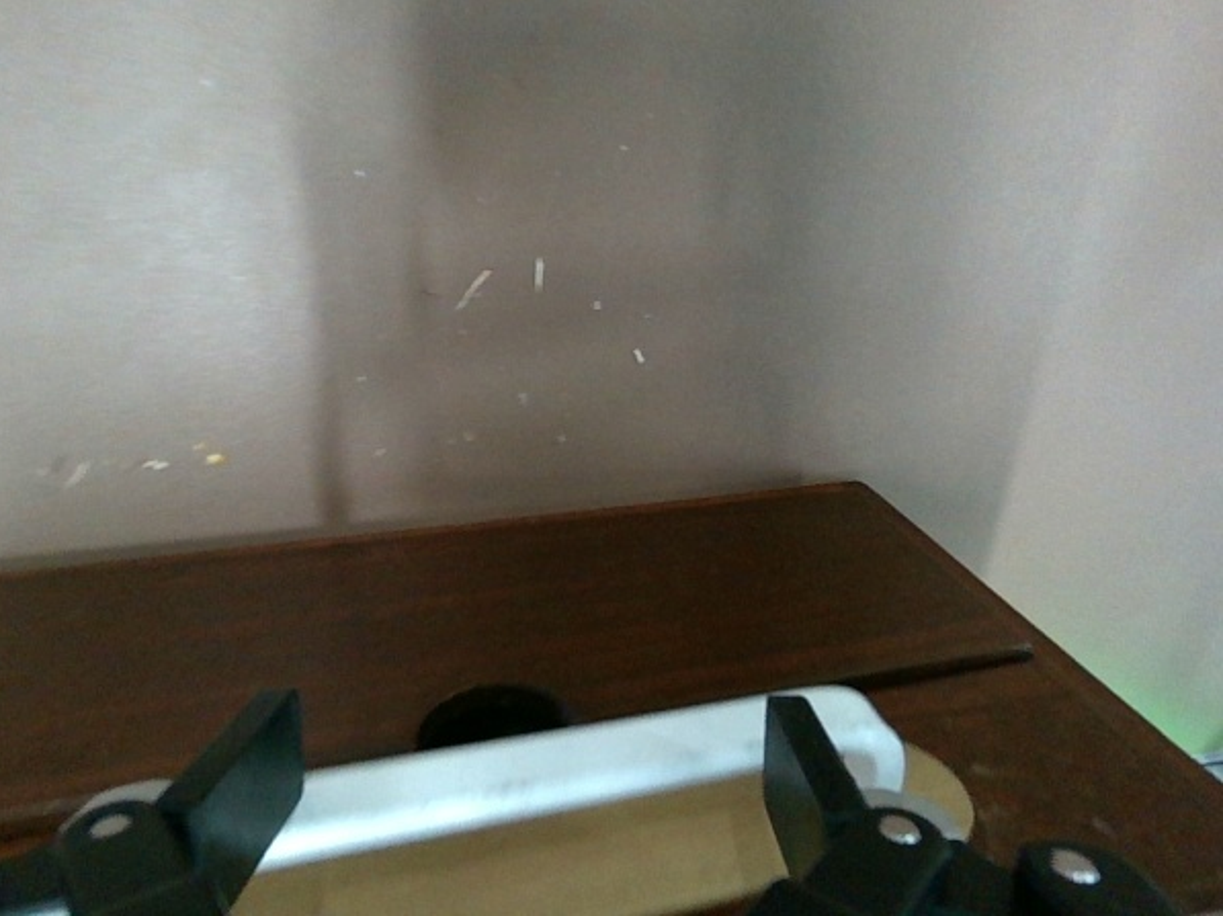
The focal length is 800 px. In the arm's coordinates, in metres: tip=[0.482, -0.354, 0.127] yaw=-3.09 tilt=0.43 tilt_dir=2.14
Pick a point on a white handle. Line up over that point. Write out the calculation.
White handle: pixel (568, 773)
Where the gripper would land: (524, 733)
Gap right in the image ≈ 0.006 m
Gap up in the image ≈ 0.004 m
Image right, in the arm's axes = (cos(yaw), sin(yaw)) = (cos(-3.09), sin(-3.09)) = (-0.999, -0.052)
Image up, in the arm's axes = (-sin(yaw), cos(yaw)) = (0.052, -0.999)
Move = gap right · image right + gap up · image up = 0.006 · (-0.999, -0.052) + 0.004 · (0.052, -0.999) = (-0.006, -0.004) m
New position = tip + move = (0.482, -0.354) + (-0.006, -0.004) = (0.476, -0.358) m
Distance to move = √((-0.006)² + (-0.004)²) = 0.007 m
Lined up before moving (within 0.02 m)? 0.007 < 0.02, so yes
